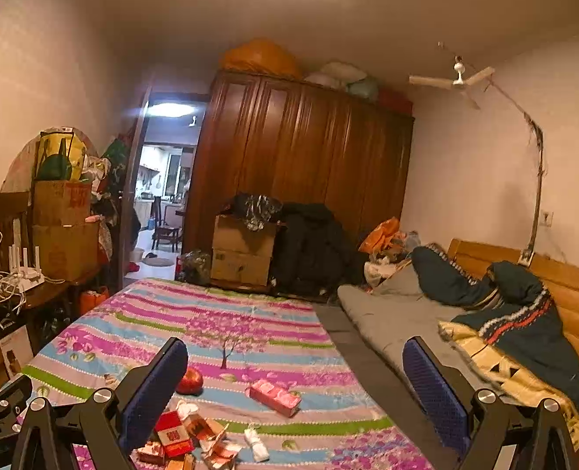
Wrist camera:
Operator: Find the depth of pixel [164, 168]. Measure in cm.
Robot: 443.9 cm
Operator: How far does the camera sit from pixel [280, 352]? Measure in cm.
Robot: 91.2 cm
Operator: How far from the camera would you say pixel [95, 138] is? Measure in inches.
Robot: 73.8 in
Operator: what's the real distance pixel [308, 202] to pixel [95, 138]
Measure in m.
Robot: 2.089 m
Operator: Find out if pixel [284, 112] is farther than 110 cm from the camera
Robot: yes
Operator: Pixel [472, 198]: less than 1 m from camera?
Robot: no
